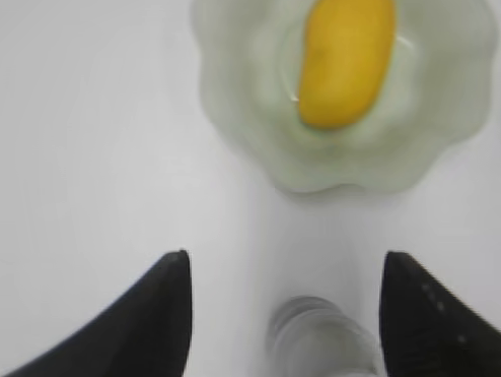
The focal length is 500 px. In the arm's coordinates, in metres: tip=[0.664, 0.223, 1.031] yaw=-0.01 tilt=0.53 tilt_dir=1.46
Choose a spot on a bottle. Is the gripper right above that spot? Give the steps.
Bottle: at (326, 359)
Going straight down, the gripper lands at: (260, 256)
Gap right in the image ≈ 0.025 m
Gap up in the image ≈ -0.038 m
Image right, in the arm's axes = (cos(yaw), sin(yaw)) = (cos(-0.01), sin(-0.01)) = (1.000, -0.010)
Image up, in the arm's axes = (-sin(yaw), cos(yaw)) = (0.010, 1.000)
Move = gap right · image right + gap up · image up = 0.025 · (1.000, -0.010) + (-0.038) · (0.010, 1.000) = (0.025, -0.038) m
Goal = tip + move = (0.664, 0.223) + (0.025, -0.038) = (0.689, 0.185) m
Distance to move = √(0.025² + (-0.038)²) = 0.045 m
Lined up (within 0.02 m)? 0.045 ≥ 0.02, so no
